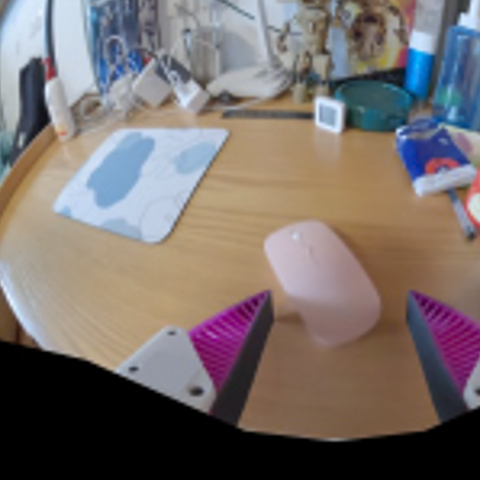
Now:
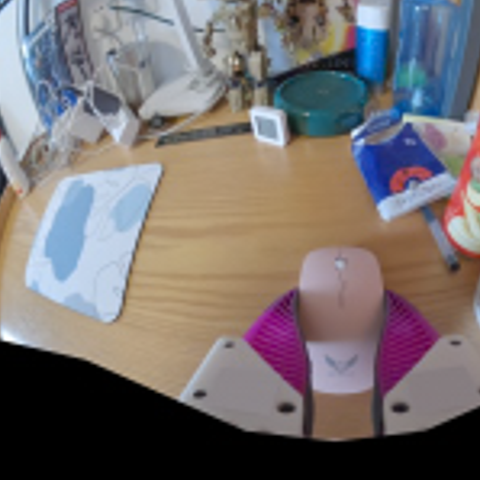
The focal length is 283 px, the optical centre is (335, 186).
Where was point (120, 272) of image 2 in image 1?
[176, 204]
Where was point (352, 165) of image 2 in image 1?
[395, 155]
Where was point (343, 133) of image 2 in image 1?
[389, 131]
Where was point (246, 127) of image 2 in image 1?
[308, 114]
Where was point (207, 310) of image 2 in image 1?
[259, 240]
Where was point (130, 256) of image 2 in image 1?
[189, 193]
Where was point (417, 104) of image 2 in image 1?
[451, 118]
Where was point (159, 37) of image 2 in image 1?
[233, 28]
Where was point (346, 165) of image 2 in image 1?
[389, 154]
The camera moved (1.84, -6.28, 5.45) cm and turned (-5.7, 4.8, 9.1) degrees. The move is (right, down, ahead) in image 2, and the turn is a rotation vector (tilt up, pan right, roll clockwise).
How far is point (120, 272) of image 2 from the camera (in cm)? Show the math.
Match in image 1: (176, 204)
Lens distortion: too large to triangulate
Depth by eye ≈ 20.6 cm
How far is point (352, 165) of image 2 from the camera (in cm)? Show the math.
Match in image 1: (395, 155)
Lens distortion: small
Corrected for the turn = (395, 155) rotated by (5.7, -4.8, -9.1) degrees = (364, 119)
Shift in y = 119 − 165 = -46 px
Pixels from centre = 119 − 186 = -67 px
Depth = (focal length × move down − pixels from centre × move ahead) / shift = (283 × (-6.28) − (-67) × 5.45) / (-46) = (-1777.24 − (-365.15)) / (-46) = -1412.09 / (-46) = 30.7 cm
